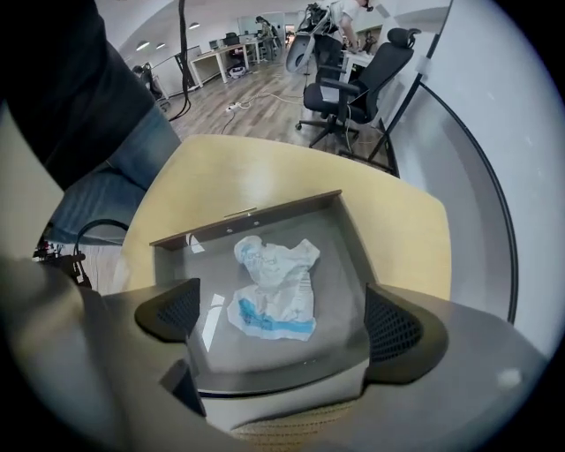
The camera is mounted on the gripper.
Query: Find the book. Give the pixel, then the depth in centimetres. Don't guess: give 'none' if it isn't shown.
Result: none
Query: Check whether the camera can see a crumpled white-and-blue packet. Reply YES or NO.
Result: YES
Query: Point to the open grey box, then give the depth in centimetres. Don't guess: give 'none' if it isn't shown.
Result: (337, 257), 15 centimeters
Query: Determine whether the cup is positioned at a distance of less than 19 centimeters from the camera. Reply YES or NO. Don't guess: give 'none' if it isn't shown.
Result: none
